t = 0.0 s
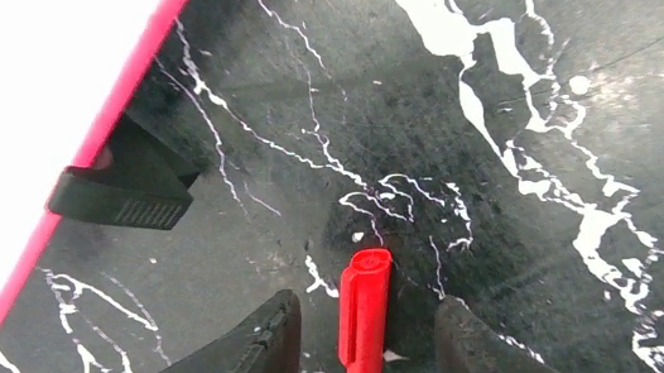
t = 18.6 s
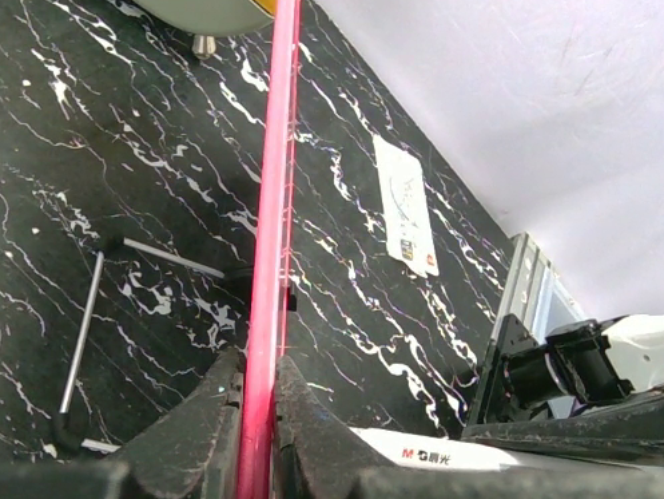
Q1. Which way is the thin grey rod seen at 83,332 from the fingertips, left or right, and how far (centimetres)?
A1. left 11.7 centimeters

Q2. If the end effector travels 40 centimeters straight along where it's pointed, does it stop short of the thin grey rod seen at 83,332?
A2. no

